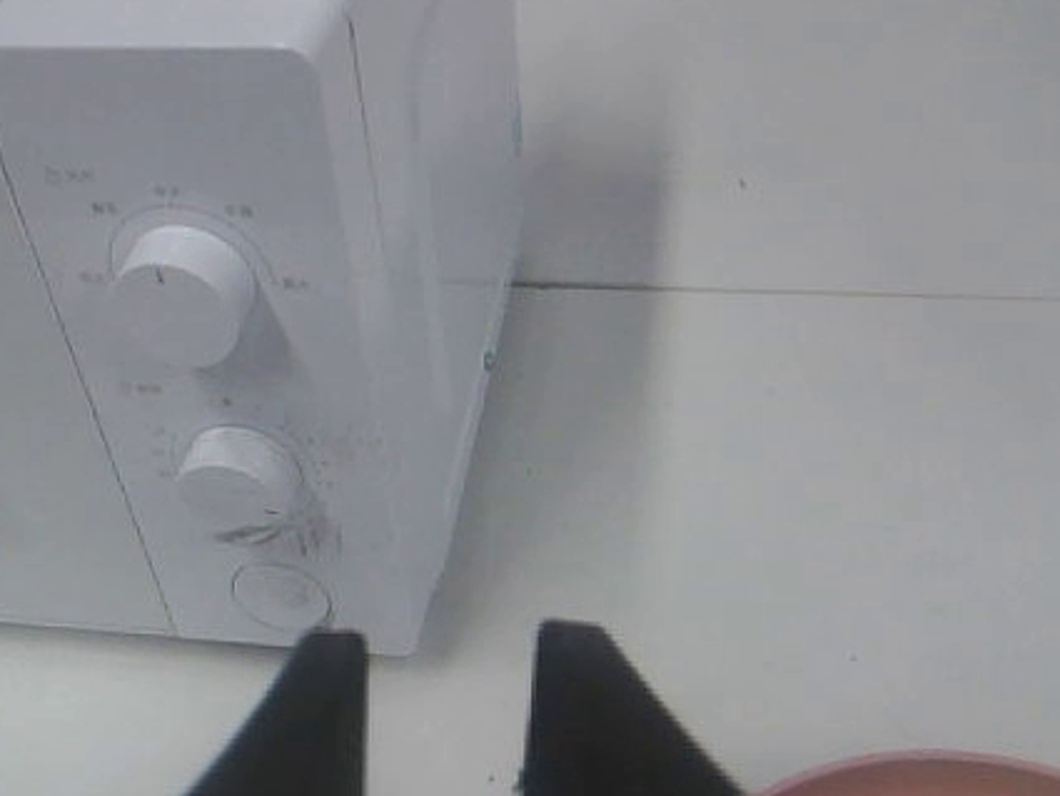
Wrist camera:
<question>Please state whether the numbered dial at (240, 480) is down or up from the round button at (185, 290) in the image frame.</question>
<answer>Down.</answer>
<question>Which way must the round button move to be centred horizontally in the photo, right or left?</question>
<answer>Right.</answer>
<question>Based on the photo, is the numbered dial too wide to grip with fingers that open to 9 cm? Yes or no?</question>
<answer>No.</answer>
